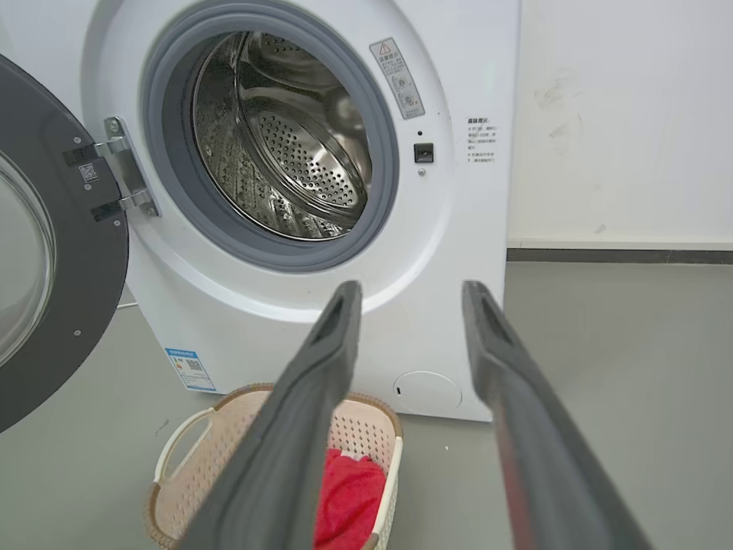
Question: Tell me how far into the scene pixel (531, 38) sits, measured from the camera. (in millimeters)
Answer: 802 millimeters, roughly.

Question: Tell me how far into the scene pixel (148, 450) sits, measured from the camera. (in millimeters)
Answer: 748 millimeters, roughly.

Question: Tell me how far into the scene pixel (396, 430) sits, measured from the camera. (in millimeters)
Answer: 513 millimeters, roughly.

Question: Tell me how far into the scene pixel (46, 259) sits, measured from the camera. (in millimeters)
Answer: 483 millimeters, roughly.

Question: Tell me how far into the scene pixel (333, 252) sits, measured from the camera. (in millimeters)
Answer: 549 millimeters, roughly.

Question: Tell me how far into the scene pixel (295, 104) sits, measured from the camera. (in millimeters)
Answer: 845 millimeters, roughly.

